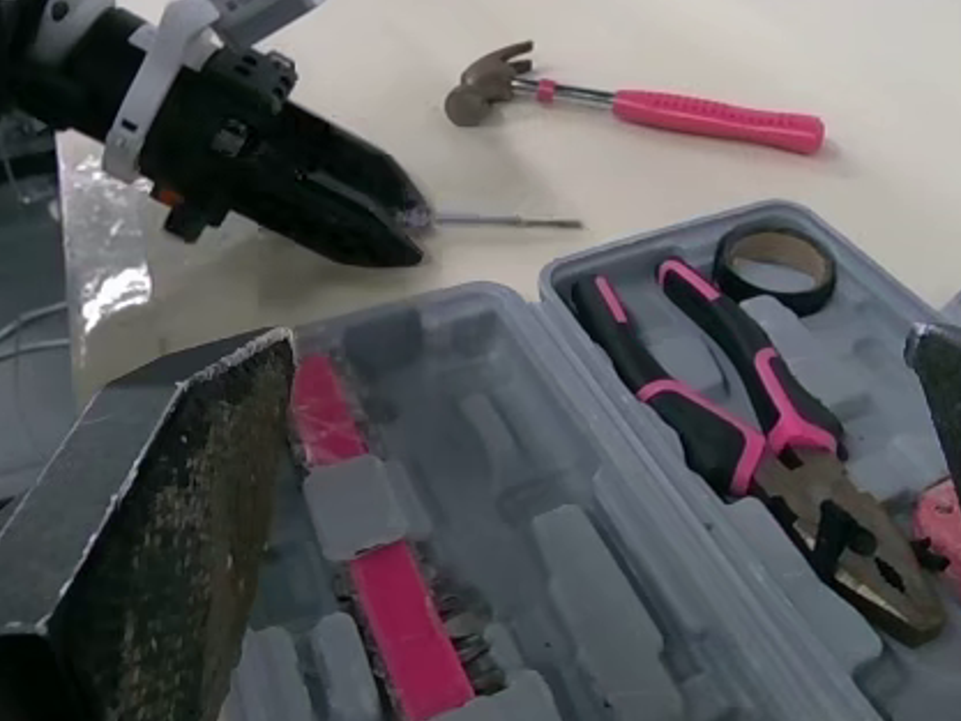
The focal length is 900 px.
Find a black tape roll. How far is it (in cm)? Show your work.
Location: (780, 245)
Edge pixels: (717, 253), (836, 282)
Size in the image = sqrt((836 - 717)^2 + (282 - 253)^2) = 122 px
True size ≈ 4.3 cm
Depth = focal length * true size / size in the image = 900 * 4.3 / 122 = 31.7 cm
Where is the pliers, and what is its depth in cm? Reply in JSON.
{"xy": [784, 461], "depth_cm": 26.1}
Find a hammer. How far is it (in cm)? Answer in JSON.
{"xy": [498, 77], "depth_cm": 45.2}
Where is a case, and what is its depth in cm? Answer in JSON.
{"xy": [697, 703], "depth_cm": 20.9}
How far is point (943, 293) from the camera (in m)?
0.355
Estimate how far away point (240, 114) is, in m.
0.311
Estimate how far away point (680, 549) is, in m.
0.230
